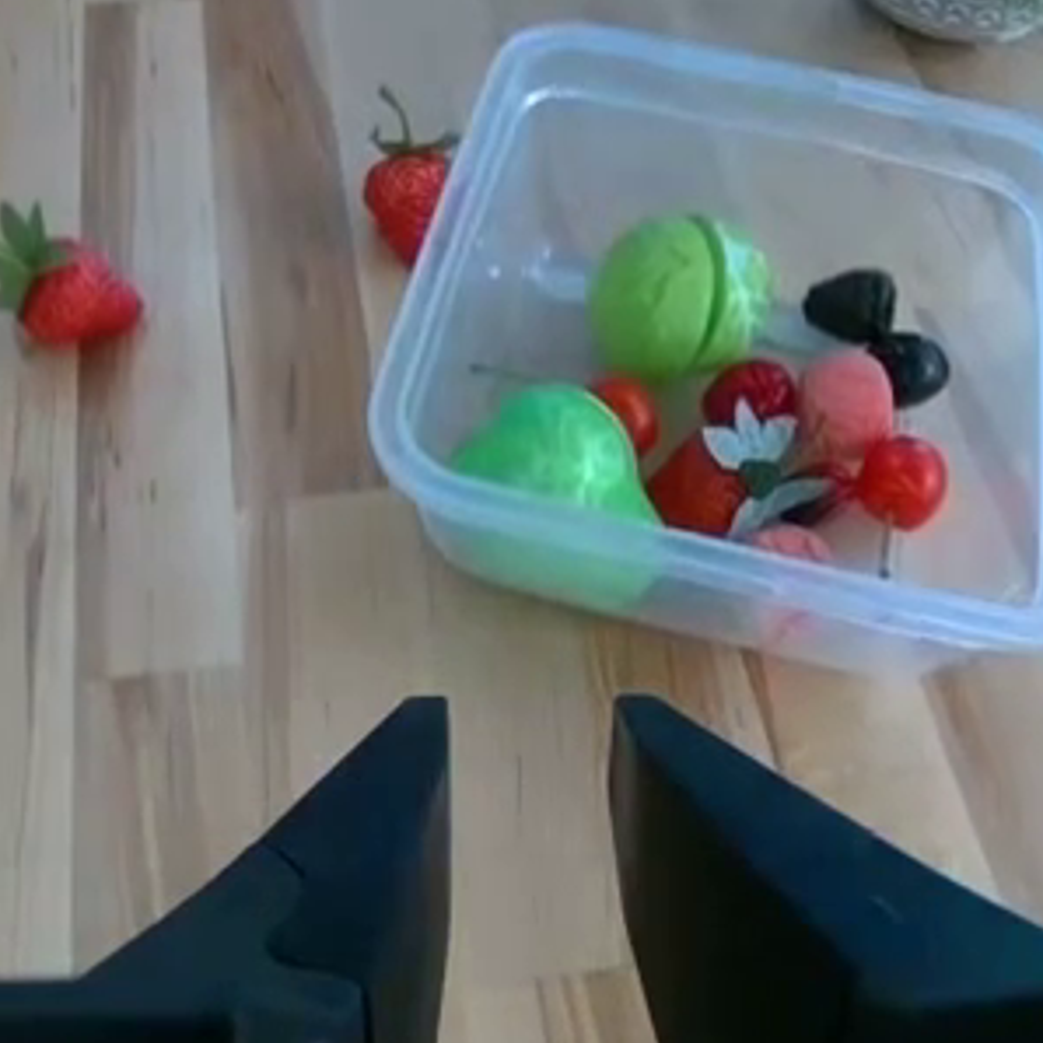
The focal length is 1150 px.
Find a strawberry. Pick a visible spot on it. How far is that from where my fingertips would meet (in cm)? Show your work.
Where the fingertips would meet: pixel (540, 747), depth ~ 10.9 cm
Strawberry: pixel (61, 288), depth ~ 32.8 cm
Ahead = object depth - fingertip depth = 32.8 - 10.9 = 21.9 cm
Right of the fingertips ~ -11.7 cm
Down from the fingertips ~ -9.5 cm
Straight-line distance = sqrt(ahead**2 + right**2 + down**2) = sqrt(21.9**2 + (-11.7)**2 + (-9.5)**2) = 26.6 cm
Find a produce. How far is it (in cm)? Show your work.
Location: (684, 278)
Edges: (594, 316), (767, 272)
Span in the image = sqrt((767 - 594)**2 + (316 - 272)**2) = 179 px
Real span ~ 4.9 cm
Distance = focal length * real span / span in the image = 1150 * 4.9 / 179 = 31.5 cm
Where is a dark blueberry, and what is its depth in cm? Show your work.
Location: (855, 299)
Edges: (803, 308), (894, 308)
Span in the image = 894 - 803 = 91 px
Real span ~ 2.6 cm
Distance = focal length * real span / span in the image = 1150 * 2.6 / 91 = 32.9 cm
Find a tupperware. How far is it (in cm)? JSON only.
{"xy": [901, 614], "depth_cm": 25.1}
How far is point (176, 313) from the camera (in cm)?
34.4
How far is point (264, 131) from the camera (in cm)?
38.4
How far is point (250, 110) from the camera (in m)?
0.39
